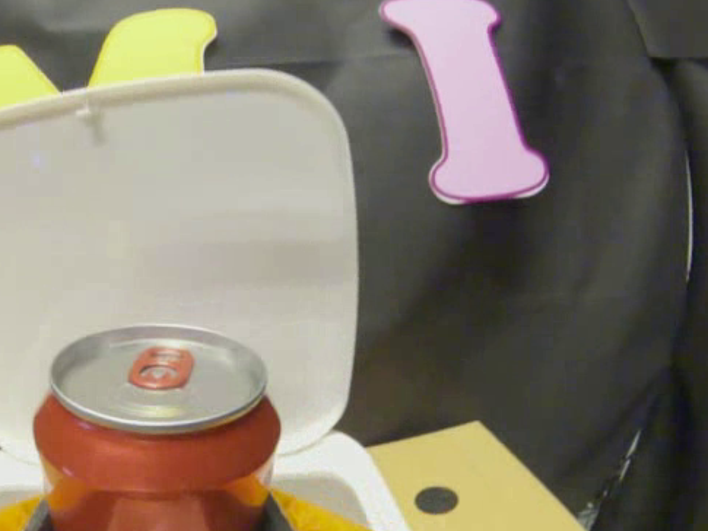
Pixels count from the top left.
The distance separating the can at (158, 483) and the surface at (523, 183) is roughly 55.5 centimetres.
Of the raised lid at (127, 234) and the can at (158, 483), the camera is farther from the raised lid.
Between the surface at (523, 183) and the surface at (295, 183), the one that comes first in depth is the surface at (295, 183).
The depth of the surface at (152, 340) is 11.4 centimetres.
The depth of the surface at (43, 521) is 8.9 centimetres.
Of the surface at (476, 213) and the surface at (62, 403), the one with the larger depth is the surface at (476, 213).
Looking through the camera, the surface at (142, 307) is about 17.4 centimetres away.
